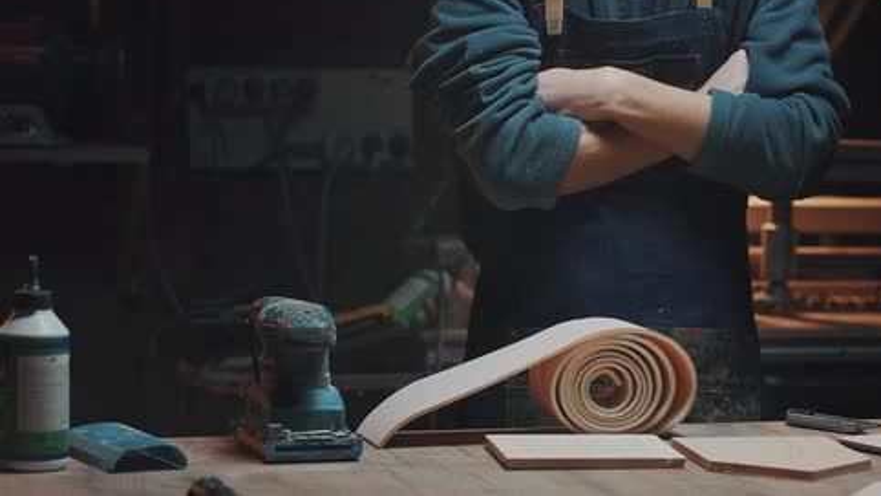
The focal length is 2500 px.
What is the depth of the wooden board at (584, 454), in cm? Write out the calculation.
Opposite edges: (488, 451), (677, 451)
Physical span ≈ 19.6 cm
Apparent span = 677 - 488 = 189 px
Distance = focal length · physical span / apparent span = 2500 · 19.6 / 189 = 259.3 cm
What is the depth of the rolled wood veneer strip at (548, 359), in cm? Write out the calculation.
Opposite edges: (366, 414), (696, 399)
Physical span ≈ 35.9 cm
Apparent span = √((696 - 366)² + (414 - 399)²) = 330 px
Distance = focal length · physical span / apparent span = 2500 · 35.9 / 330 = 272.0 cm
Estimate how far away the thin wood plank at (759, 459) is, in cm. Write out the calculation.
Opposite edges: (686, 457), (867, 457)
Physical span ≈ 18.8 cm
Apparent span = 867 - 686 = 181 px
Distance = focal length · physical span / apparent span = 2500 · 18.8 / 181 = 259.7 cm
